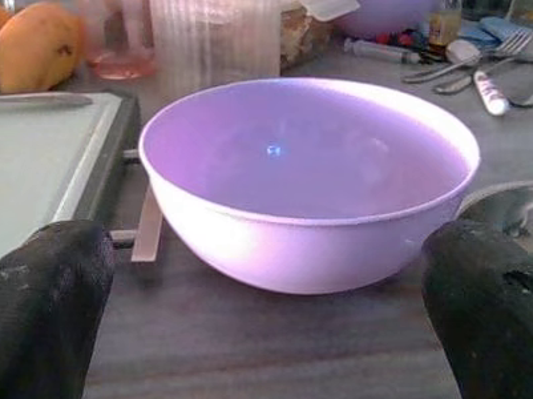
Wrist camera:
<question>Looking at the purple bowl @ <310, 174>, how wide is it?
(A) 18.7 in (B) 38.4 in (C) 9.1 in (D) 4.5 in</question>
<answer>D</answer>
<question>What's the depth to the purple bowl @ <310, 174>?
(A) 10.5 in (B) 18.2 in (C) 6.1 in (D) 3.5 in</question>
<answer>A</answer>
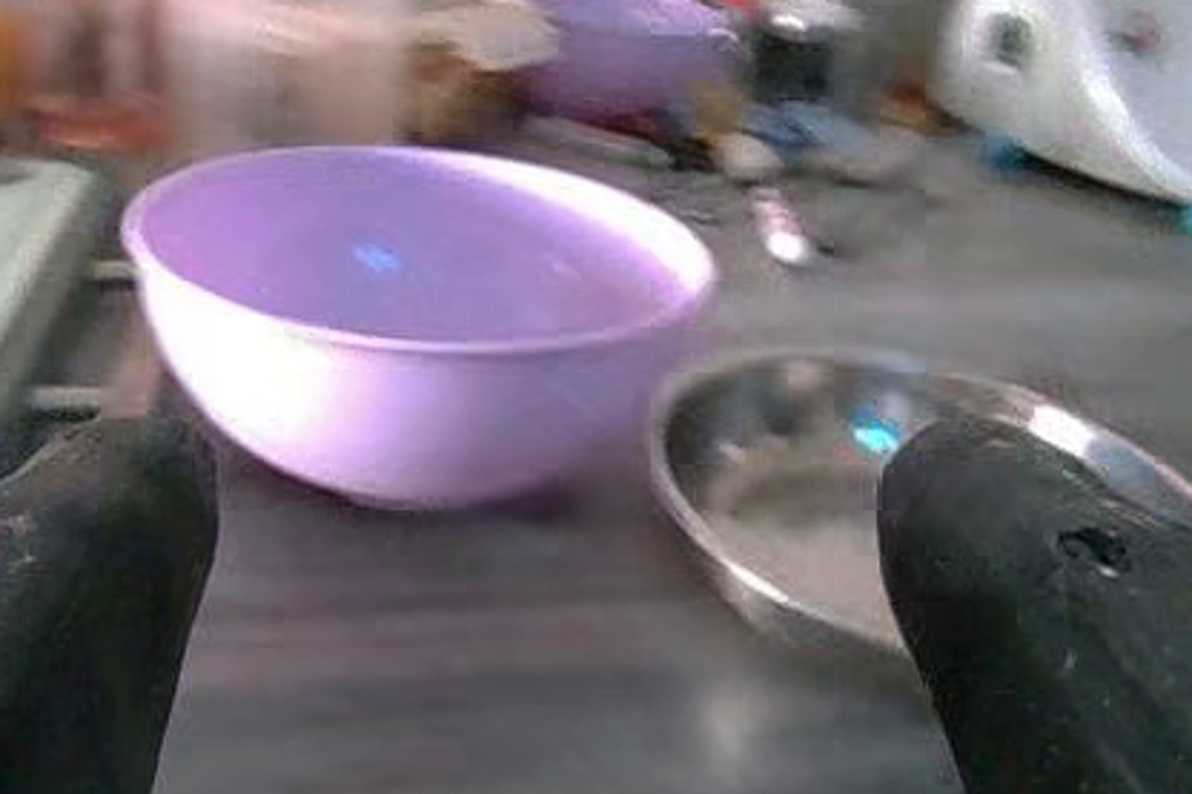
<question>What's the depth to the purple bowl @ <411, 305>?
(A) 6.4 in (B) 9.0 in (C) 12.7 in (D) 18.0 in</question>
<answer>C</answer>
